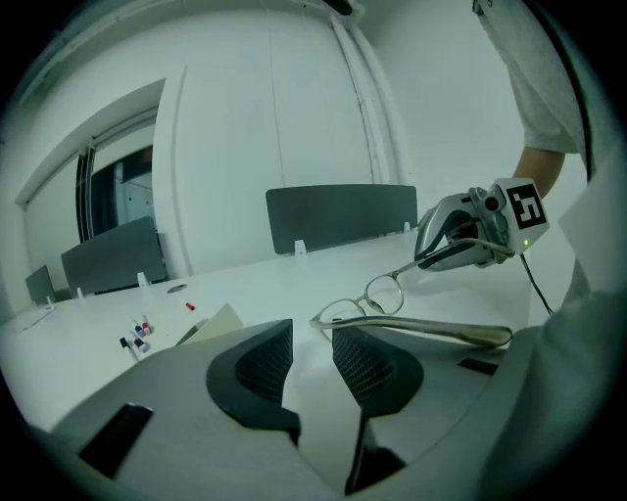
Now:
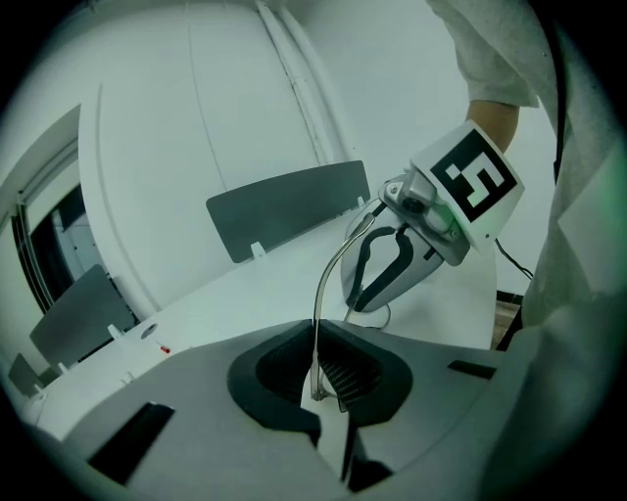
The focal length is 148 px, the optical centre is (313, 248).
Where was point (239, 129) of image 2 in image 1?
[307, 135]
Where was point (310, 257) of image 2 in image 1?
[350, 265]
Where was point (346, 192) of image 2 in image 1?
[395, 214]
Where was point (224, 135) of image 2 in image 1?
[293, 138]
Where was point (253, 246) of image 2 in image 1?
[296, 242]
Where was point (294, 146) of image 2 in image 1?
[353, 161]
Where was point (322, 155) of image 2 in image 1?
[379, 174]
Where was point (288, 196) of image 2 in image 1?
[340, 205]
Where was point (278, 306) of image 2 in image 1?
[314, 298]
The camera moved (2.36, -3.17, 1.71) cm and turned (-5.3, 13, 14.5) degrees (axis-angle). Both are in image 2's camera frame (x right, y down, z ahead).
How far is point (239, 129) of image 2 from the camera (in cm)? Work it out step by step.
Same point in image 1: (307, 135)
Lens distortion: too large to triangulate
Estimated depth ≈ 51.7 cm
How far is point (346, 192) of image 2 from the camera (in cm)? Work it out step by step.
Same point in image 1: (395, 214)
Lens distortion: too large to triangulate
Estimated depth ≈ 73.6 cm
